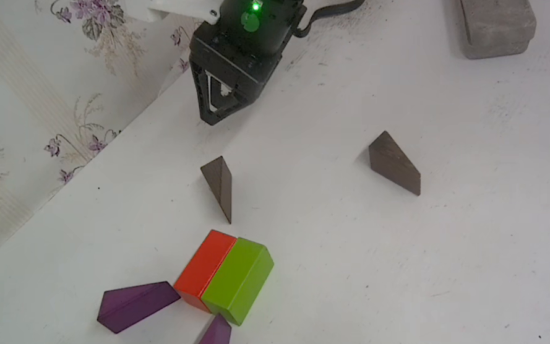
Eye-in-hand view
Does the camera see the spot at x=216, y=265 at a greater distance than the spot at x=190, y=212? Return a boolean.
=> false
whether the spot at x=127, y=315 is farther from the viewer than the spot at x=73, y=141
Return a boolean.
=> false
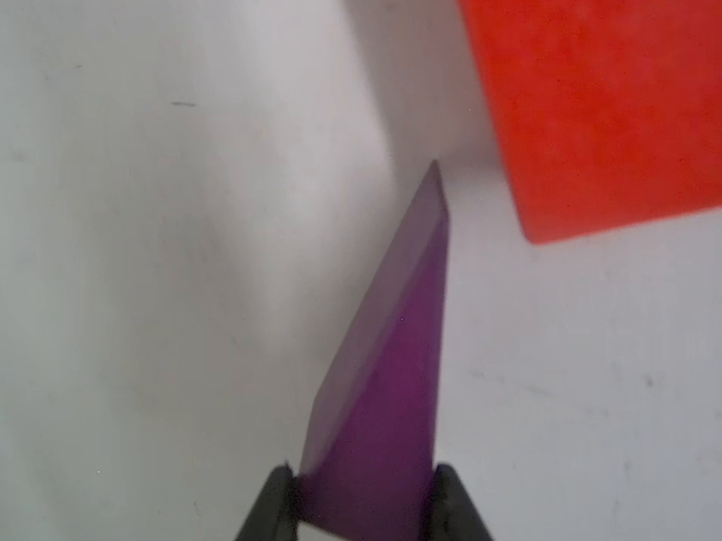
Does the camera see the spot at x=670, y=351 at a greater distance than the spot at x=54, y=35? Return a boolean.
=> false
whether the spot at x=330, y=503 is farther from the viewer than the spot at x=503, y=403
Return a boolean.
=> false
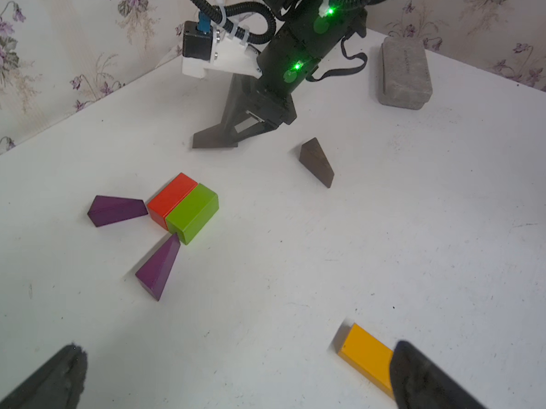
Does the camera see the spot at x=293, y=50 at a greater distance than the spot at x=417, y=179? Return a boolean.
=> false
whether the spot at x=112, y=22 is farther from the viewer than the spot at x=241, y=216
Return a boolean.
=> true
